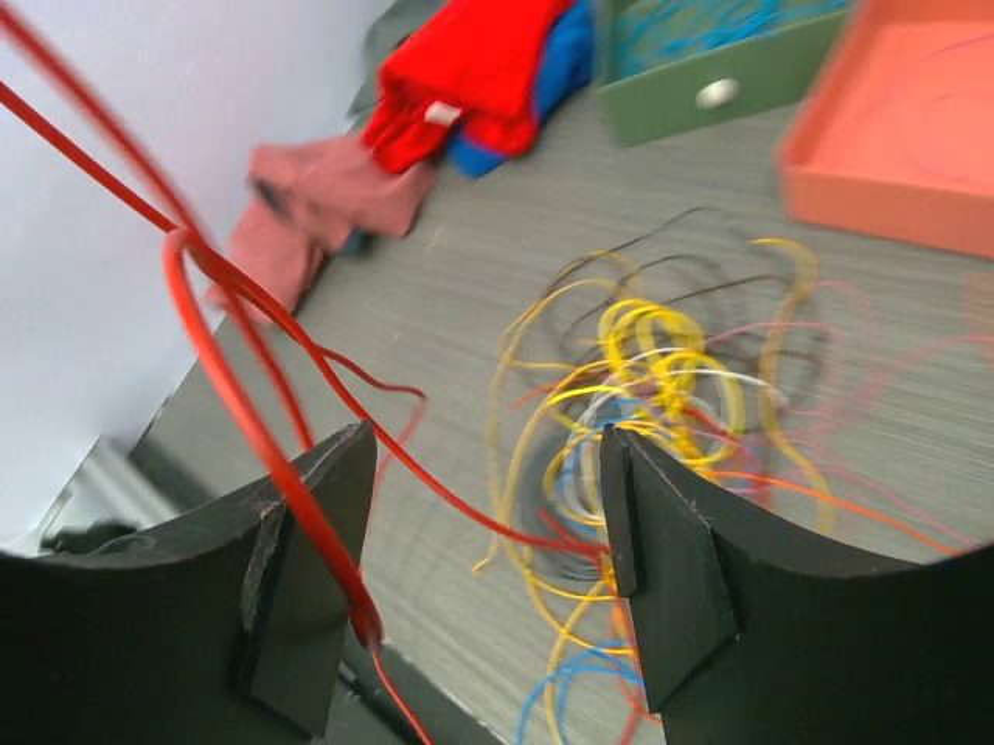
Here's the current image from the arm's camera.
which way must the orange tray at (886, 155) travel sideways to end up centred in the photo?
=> left
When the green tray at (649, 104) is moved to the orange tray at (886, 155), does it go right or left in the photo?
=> right
